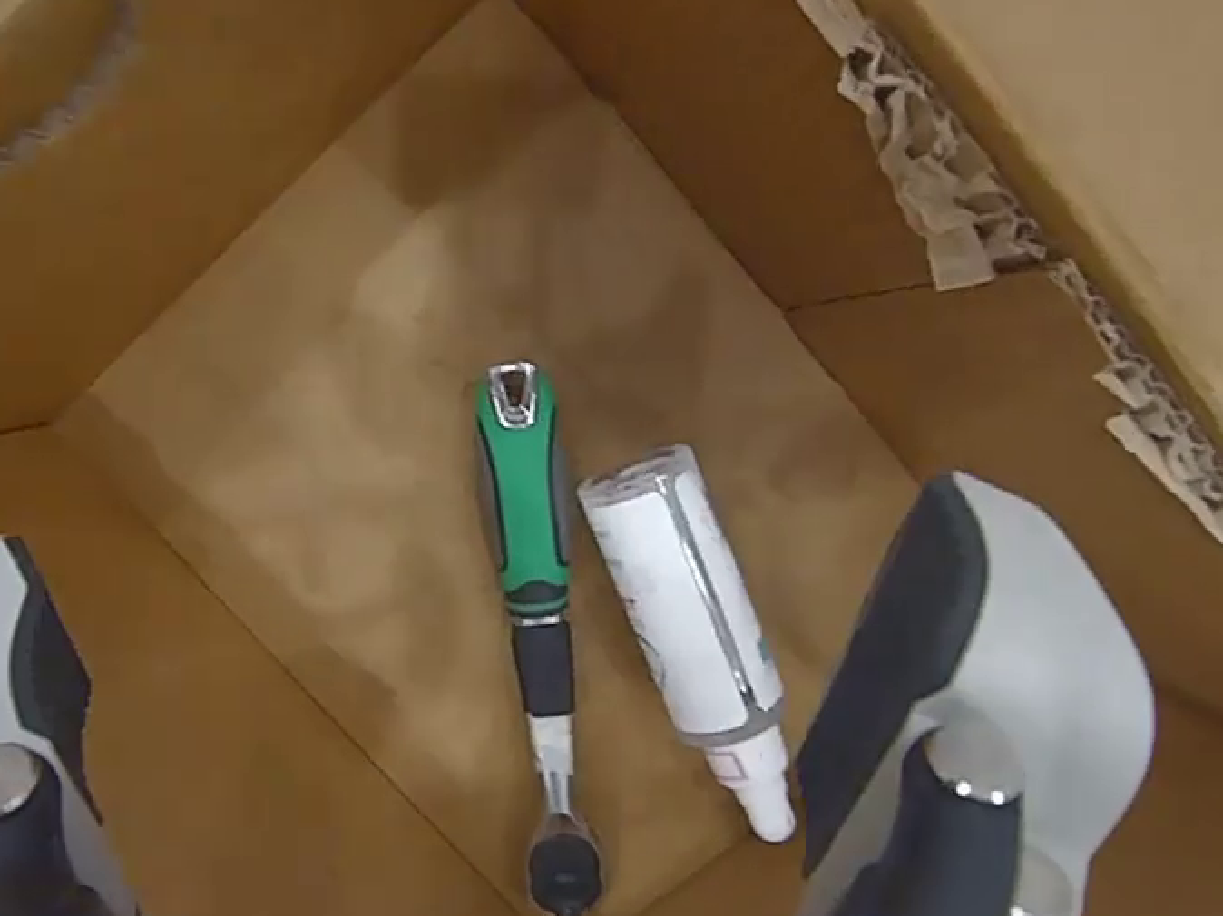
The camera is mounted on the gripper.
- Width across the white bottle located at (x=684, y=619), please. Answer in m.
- Roughly 0.037 m.
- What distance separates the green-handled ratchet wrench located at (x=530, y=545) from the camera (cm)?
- I'd estimate 29.0 cm.
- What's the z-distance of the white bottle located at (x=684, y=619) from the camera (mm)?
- 273 mm, roughly.
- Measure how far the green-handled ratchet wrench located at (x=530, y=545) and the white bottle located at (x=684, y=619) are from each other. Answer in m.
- 0.055 m
